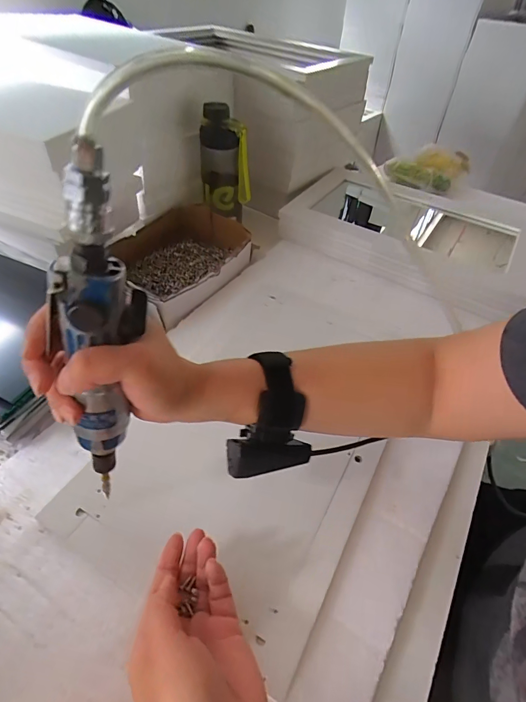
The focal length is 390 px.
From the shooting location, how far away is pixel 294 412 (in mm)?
307

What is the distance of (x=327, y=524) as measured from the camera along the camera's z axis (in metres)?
0.373

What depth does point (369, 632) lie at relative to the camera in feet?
1.058

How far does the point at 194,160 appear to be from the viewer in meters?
0.729

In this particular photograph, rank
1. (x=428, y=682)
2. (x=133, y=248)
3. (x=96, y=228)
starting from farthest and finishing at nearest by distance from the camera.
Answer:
(x=133, y=248), (x=428, y=682), (x=96, y=228)

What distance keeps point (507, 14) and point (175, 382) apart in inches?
90.64

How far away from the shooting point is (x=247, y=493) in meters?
0.376

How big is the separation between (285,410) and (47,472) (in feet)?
0.879

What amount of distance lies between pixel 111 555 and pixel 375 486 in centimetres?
26.3

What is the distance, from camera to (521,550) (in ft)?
1.240

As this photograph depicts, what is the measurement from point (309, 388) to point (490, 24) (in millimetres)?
2009

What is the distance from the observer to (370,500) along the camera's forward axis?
1.314 ft

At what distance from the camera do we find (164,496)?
1.210 feet

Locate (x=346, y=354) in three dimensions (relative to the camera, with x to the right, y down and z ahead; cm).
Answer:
(7.3, 0.3, 34.2)

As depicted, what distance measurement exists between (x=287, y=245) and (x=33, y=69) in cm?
48.2

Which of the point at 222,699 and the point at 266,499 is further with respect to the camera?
the point at 266,499

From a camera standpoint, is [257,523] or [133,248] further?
[133,248]

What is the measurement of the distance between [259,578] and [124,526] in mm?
130

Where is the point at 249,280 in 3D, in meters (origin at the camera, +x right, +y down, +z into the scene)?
(-0.022, -0.116, 0.644)

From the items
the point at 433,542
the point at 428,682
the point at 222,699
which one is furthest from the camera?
the point at 433,542

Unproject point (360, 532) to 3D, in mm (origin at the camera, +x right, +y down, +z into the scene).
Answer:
(94, 175, 377)

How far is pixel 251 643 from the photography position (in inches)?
11.93

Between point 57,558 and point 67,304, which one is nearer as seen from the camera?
point 67,304
